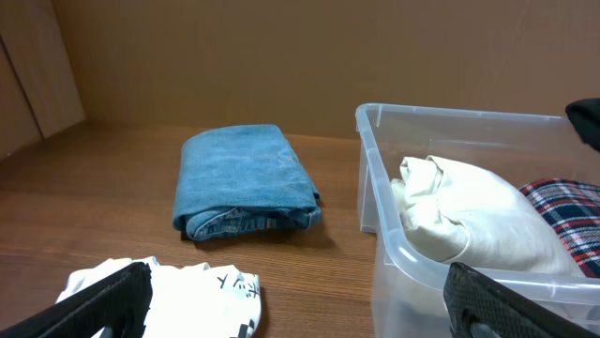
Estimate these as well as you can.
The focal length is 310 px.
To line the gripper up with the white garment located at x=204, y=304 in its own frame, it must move 0.132 metres down.
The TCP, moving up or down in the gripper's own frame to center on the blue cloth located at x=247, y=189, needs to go 0.106 metres down.
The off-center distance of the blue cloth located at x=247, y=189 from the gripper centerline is 0.063 metres left.
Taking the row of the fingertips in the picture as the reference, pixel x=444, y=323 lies below it.
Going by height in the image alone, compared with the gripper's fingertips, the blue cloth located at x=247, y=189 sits higher.
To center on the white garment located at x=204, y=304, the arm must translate left.
